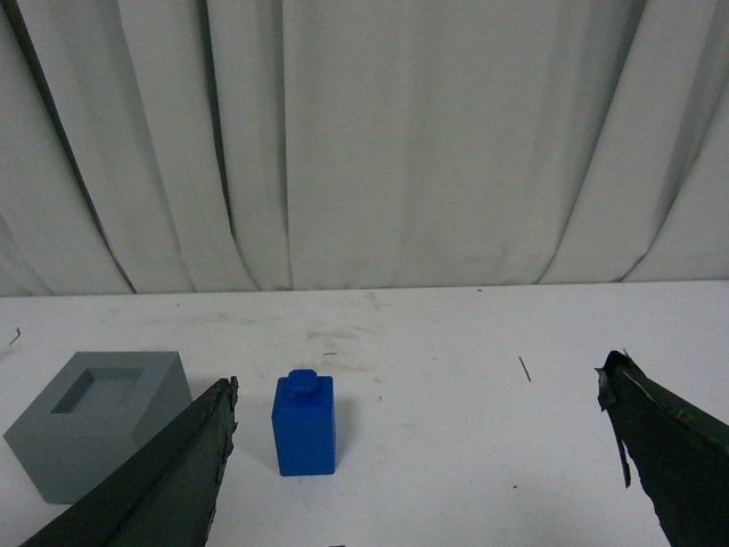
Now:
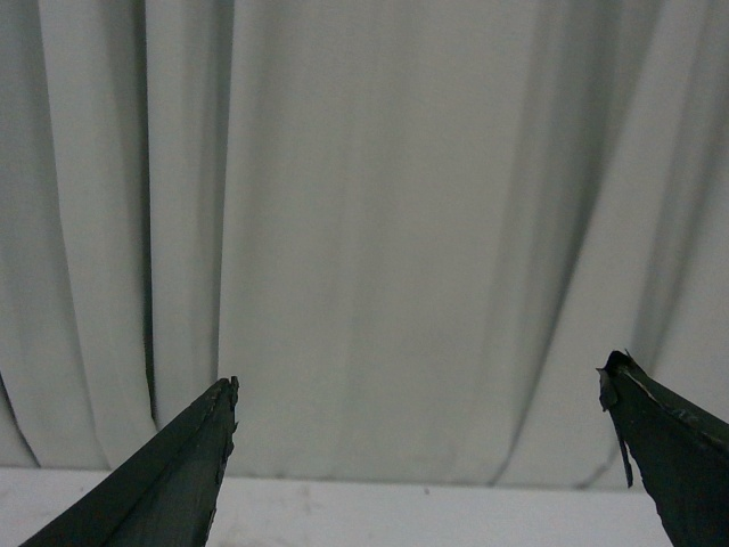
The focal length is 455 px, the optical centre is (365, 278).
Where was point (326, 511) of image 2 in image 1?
[393, 308]
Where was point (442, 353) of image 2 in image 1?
[496, 150]
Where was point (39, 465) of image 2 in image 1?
[135, 291]
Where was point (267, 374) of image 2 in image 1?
[332, 184]
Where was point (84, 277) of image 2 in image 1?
[158, 93]
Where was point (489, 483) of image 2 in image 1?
[535, 281]
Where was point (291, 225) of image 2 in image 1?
[349, 20]
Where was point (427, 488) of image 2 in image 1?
[479, 288]
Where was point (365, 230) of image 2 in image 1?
[421, 21]
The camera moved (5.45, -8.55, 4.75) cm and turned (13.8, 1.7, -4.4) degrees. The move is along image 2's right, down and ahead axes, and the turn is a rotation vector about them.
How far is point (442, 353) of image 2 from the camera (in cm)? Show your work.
Same point in image 1: (496, 150)
Lens distortion: small
With the camera's turn undone = (496, 150) rotated by (-13.8, -1.7, 4.4) degrees = (482, 273)
Parallax in y = 273 - 353 = -80 px
Pixels from centre = 273 - 278 = -5 px
Depth = (focal length * move down - pixels from centre * move ahead) / parallax = (455 * (-8.55) - (-5) * 4.75) / (-80) = (-3890.25 - (-23.75)) / (-80) = -3866.5 / (-80) = 48.3 cm
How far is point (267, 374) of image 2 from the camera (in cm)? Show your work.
Same point in image 1: (332, 184)
Lens distortion: small
With the camera's turn undone = (332, 184) rotated by (-13.8, -1.7, 4.4) degrees = (322, 292)
Parallax in y = 292 - 374 = -82 px
Pixels from centre = 292 - 278 = 14 px
Depth = (focal length * move down - pixels from centre * move ahead) / parallax = (455 * (-8.55) - 14 * 4.75) / (-82) = (-3890.25 - 66.5) / (-82) = -3956.75 / (-82) = 48.3 cm
